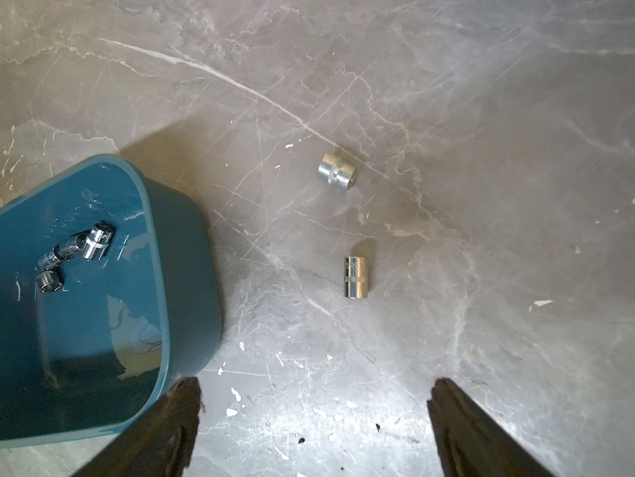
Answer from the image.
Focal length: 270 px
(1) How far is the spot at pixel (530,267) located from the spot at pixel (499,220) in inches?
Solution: ~1.2 inches
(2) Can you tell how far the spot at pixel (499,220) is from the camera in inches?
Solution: ~6.5 inches
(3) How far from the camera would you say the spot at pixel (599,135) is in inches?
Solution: ~6.1 inches
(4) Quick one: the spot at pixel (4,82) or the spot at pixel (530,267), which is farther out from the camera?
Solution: the spot at pixel (4,82)
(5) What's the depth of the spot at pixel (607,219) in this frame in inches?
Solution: ~6.0 inches
